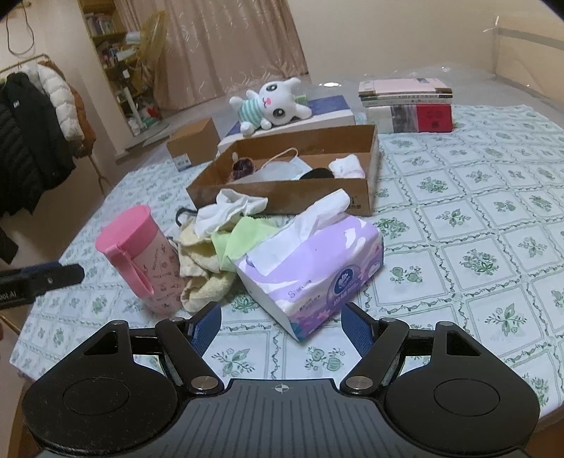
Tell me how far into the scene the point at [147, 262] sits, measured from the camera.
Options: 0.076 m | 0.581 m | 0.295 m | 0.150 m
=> 0.295 m
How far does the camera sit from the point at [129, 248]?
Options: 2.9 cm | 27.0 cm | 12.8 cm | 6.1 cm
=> 27.0 cm
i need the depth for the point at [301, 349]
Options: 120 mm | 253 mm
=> 253 mm
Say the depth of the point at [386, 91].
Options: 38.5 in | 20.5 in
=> 20.5 in
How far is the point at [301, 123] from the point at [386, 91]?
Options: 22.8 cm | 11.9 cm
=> 22.8 cm
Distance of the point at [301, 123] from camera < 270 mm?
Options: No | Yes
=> No
